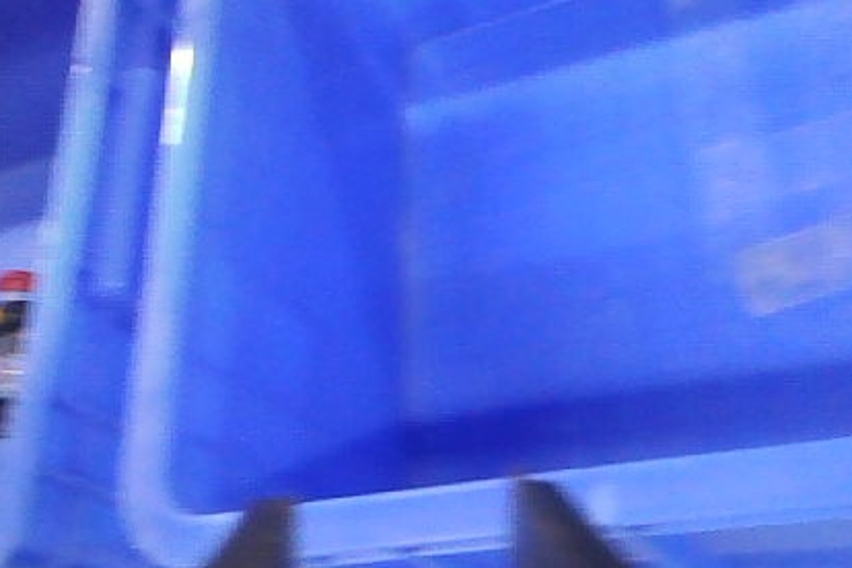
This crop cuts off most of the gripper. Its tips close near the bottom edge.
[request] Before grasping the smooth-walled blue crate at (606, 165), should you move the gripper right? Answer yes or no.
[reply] yes
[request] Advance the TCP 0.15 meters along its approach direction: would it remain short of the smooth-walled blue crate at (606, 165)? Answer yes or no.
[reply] yes
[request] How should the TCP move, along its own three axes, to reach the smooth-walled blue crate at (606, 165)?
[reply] right 0.099 meters, down 0.037 meters, forward 0.347 meters
